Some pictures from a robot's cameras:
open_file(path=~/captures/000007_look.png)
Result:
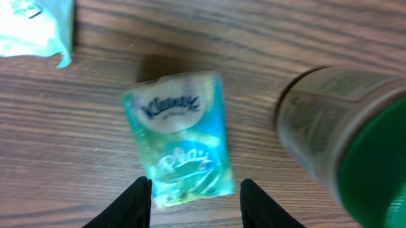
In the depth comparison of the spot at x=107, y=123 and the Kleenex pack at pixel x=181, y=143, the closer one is the Kleenex pack at pixel x=181, y=143.
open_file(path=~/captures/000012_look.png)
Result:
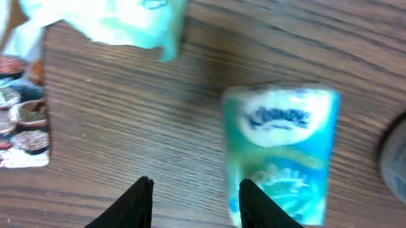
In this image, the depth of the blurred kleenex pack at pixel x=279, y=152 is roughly 10 centimeters.
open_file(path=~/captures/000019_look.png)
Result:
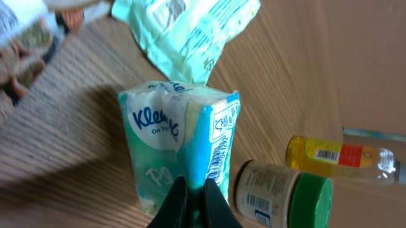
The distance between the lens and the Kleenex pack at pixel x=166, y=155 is 9 centimeters.
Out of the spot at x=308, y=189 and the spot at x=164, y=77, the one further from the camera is the spot at x=308, y=189.
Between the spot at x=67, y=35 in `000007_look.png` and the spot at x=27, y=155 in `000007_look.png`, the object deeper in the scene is the spot at x=27, y=155 in `000007_look.png`.
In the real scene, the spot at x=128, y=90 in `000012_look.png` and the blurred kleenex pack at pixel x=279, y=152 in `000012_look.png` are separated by 9 centimeters, point to point.
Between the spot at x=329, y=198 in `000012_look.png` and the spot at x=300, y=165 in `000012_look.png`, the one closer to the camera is the spot at x=300, y=165 in `000012_look.png`.
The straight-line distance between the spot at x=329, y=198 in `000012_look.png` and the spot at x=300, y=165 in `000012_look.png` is 6 centimeters.
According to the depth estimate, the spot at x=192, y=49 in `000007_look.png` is 12 centimeters from the camera.
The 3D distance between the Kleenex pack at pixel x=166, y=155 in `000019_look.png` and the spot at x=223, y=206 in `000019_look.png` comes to 4 centimeters.
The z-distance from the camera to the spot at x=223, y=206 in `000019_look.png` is 6 centimeters.
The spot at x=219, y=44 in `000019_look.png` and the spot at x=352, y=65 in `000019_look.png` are 53 centimeters apart.
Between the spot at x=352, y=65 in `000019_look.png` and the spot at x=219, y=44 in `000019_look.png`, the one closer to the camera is the spot at x=219, y=44 in `000019_look.png`.
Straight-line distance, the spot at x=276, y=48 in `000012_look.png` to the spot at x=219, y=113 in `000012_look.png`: 5 centimeters.
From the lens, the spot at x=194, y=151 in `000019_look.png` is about 8 centimeters away.
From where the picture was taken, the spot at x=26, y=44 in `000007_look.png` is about 10 centimeters away.
